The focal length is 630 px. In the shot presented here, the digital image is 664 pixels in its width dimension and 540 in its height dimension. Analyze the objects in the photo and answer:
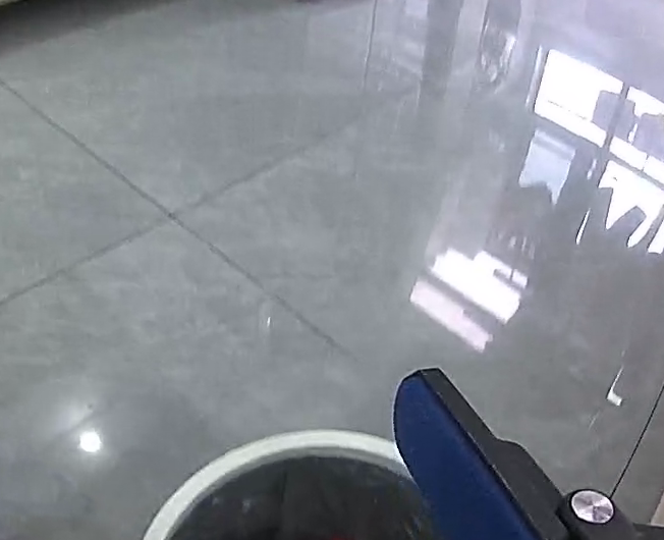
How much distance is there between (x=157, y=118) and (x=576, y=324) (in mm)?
869

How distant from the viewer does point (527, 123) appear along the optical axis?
1393 mm

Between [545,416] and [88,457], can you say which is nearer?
[88,457]

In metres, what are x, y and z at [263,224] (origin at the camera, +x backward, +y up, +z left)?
(-0.993, 0.072, 0.110)

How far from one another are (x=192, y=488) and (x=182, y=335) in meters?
0.434

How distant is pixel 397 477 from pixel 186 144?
856 mm

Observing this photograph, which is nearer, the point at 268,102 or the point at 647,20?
the point at 268,102

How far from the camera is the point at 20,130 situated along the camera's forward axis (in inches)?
42.67

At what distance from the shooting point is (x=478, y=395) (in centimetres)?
80.9

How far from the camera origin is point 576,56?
1.803m

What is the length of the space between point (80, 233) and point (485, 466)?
2.983ft

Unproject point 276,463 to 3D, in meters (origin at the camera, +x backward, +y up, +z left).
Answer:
(-0.420, -0.133, 0.032)

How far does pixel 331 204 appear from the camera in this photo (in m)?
1.056

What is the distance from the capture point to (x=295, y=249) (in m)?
0.960

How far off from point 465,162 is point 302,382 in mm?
642

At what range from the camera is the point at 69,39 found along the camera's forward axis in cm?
142.2

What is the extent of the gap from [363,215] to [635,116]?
3.274 ft

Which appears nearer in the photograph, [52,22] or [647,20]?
[52,22]

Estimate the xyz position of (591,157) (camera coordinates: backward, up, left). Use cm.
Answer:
(-133.5, 22.9, -60.8)

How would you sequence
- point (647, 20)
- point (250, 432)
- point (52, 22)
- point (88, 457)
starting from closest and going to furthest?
point (88, 457) < point (250, 432) < point (52, 22) < point (647, 20)

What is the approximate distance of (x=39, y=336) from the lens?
750 millimetres

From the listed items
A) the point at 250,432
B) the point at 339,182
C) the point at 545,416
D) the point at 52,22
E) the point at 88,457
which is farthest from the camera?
the point at 52,22

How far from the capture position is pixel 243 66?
1401mm
